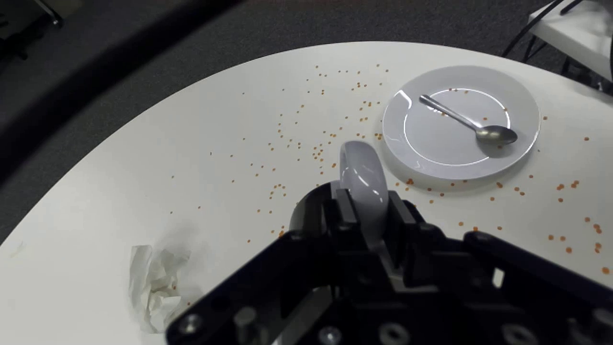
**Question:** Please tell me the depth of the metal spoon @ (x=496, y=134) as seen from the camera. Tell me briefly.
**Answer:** 0.403 m or so.

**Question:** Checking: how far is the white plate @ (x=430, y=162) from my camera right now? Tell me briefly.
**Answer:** The white plate @ (x=430, y=162) sits about 0.426 m away.

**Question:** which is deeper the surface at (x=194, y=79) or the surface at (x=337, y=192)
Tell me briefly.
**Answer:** The surface at (x=194, y=79).

